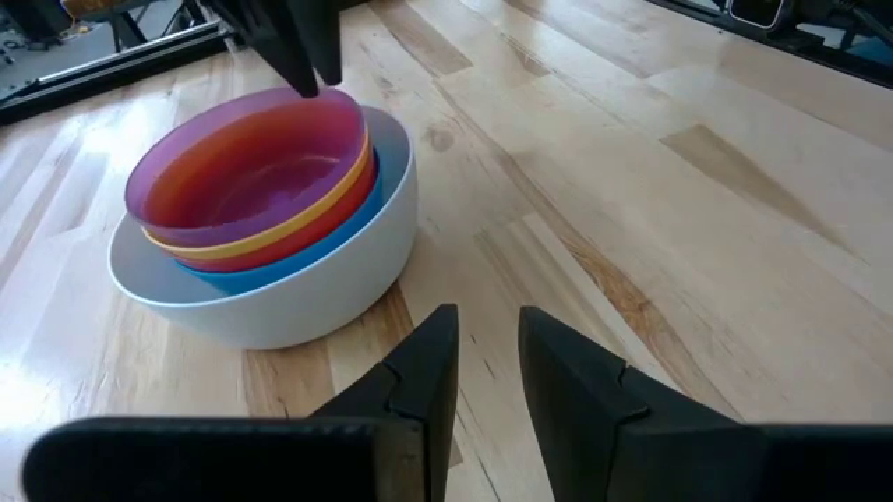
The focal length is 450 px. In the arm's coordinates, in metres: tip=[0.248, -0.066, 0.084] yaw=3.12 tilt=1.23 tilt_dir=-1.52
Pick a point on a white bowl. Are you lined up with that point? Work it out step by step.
White bowl: at (328, 285)
Where the gripper would land if it went straight down: (527, 485)
Offset right in the image ≈ -0.073 m
Offset up in the image ≈ 0.070 m
Image right, in the arm's axes = (cos(yaw), sin(yaw)) = (cos(3.12), sin(3.12)) = (-1.000, 0.022)
Image up, in the arm's axes = (-sin(yaw), cos(yaw)) = (-0.022, -1.000)
Move = offset right × image right + offset up × image up = -0.073 × (-1.000, 0.022) + 0.070 × (-0.022, -1.000) = (0.071, -0.072) m
Target = tip + move = (0.248, -0.066) + (0.071, -0.072) = (0.319, -0.138) m
Length of the move = √(0.071² + (-0.072)²) = 0.101 m
Lined up (within 0.02 m)? 0.101 ≥ 0.02, so no
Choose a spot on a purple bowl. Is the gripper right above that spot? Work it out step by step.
Purple bowl: at (258, 166)
Where the gripper would land if it went straight down: (527, 485)
Offset right in the image ≈ -0.135 m
Offset up in the image ≈ 0.173 m
Image right, in the arm's axes = (cos(yaw), sin(yaw)) = (cos(3.12), sin(3.12)) = (-1.000, 0.022)
Image up, in the arm's axes = (-sin(yaw), cos(yaw)) = (-0.022, -1.000)
Move = offset right × image right + offset up × image up = -0.135 × (-1.000, 0.022) + 0.173 × (-0.022, -1.000) = (0.131, -0.176) m
Target = tip + move = (0.248, -0.066) + (0.131, -0.176) = (0.379, -0.242) m
Length of the move = √(0.131² + (-0.176)²) = 0.219 m
Lined up (within 0.02 m)? 0.219 ≥ 0.02, so no
